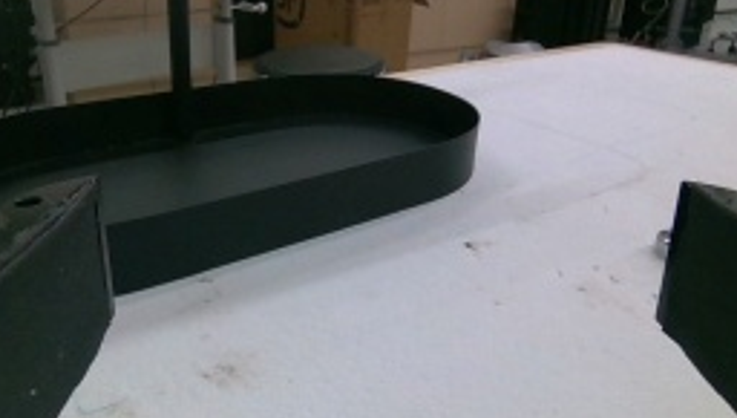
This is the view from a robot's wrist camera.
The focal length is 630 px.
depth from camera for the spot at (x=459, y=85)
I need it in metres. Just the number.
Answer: 0.534
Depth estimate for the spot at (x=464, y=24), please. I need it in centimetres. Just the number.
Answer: 325.1
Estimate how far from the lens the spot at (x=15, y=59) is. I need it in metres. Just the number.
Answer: 2.370
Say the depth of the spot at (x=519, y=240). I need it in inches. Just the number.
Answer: 11.3
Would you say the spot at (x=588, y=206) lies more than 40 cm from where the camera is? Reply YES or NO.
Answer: NO
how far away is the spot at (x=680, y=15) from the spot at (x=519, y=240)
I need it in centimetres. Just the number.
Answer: 357.6
